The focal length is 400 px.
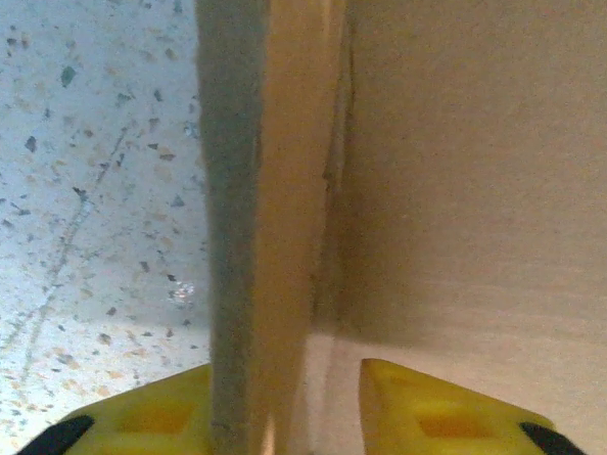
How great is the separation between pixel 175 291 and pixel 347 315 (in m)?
0.046

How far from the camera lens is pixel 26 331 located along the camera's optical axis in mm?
108

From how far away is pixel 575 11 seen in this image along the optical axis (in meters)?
0.081

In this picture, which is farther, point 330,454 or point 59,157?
point 330,454

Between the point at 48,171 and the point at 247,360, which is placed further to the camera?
the point at 48,171

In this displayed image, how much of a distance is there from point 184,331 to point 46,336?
39 millimetres

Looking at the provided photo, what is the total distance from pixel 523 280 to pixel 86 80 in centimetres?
11.4

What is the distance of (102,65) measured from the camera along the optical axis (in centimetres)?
8.7

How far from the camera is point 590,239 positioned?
0.311ft

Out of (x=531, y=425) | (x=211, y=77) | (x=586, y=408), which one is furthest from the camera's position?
(x=586, y=408)

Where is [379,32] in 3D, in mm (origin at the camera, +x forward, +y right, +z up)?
(84, 16, 41)

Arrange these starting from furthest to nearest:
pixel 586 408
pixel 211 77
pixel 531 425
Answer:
pixel 586 408 > pixel 211 77 > pixel 531 425

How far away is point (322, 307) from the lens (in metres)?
0.104

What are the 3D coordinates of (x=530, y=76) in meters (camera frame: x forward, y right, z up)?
(0.085, 0.049, 0.032)

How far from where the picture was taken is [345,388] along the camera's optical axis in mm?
112

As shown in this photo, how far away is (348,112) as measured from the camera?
0.291 feet

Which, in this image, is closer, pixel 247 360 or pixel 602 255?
pixel 247 360

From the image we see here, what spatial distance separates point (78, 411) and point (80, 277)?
47 millimetres

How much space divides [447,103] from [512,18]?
0.020 metres

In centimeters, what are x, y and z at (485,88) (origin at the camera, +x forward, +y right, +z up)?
(8.6, 3.9, 3.0)

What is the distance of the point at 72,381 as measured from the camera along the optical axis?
0.113 m

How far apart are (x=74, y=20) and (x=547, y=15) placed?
99mm

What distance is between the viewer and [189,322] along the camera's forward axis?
10.6 centimetres
